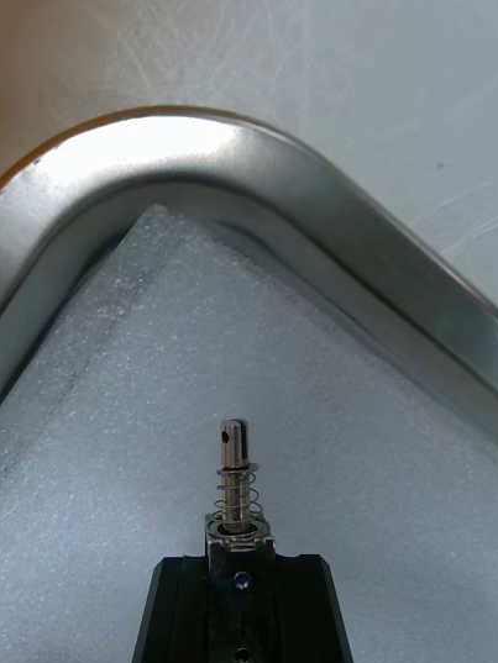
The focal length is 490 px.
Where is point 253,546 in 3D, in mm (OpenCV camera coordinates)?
(1, 42, 94)

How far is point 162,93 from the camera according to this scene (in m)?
0.101

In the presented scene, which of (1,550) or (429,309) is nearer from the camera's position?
(429,309)

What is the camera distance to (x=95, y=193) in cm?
8.2

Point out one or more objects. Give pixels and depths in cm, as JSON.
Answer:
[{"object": "metal tray", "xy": [330, 224], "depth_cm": 8.6}]

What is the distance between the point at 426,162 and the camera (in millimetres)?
109

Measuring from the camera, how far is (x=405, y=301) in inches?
3.58

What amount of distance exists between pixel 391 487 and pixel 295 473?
25 mm

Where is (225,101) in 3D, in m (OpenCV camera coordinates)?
(-0.005, -0.048, 0.102)

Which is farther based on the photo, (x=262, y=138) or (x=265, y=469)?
(x=265, y=469)

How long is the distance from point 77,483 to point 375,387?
0.074 metres

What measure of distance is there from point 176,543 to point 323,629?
0.049 meters

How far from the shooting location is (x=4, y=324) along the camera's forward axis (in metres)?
0.087

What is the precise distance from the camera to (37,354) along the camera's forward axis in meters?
0.105

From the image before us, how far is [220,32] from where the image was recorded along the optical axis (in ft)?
0.327

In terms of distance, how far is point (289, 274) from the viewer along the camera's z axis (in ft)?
0.349

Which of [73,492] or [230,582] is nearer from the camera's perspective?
[230,582]

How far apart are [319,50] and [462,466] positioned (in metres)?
0.103
